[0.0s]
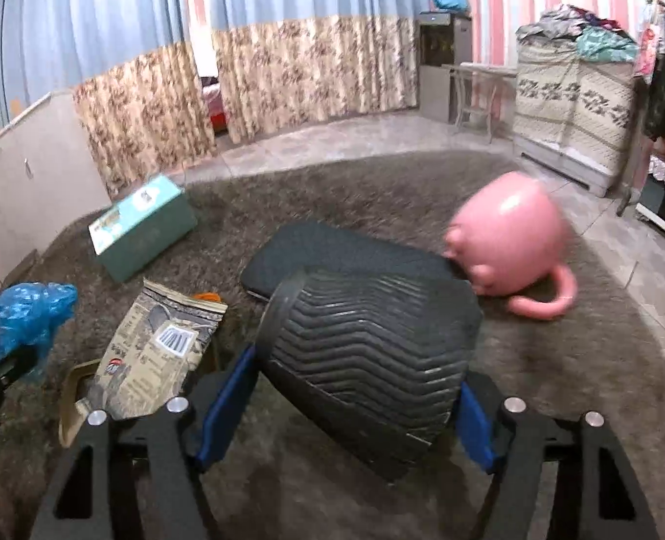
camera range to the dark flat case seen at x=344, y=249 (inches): 9
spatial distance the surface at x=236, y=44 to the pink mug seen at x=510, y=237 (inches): 91
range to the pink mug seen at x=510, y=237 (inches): 6
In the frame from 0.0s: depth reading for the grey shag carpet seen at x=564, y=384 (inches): 5
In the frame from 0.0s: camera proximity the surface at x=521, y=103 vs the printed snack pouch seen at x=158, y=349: printed snack pouch seen at x=158, y=349
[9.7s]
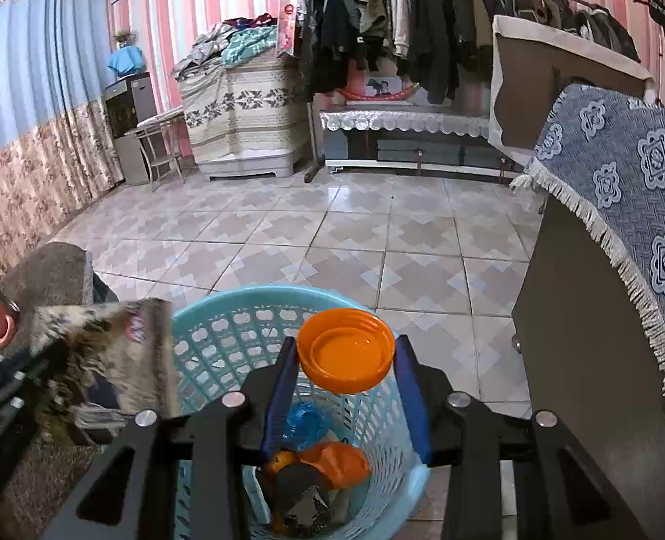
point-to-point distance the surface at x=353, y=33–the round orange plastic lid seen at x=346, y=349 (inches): 67
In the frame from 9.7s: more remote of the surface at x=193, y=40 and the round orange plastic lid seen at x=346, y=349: surface at x=193, y=40
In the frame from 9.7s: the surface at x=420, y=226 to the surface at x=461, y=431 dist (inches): 51
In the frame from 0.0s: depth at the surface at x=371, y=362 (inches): 4
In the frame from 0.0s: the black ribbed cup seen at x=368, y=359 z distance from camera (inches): 4
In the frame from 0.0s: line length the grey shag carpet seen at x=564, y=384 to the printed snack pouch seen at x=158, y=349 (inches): 10
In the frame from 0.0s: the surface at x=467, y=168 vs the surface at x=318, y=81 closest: surface at x=467, y=168
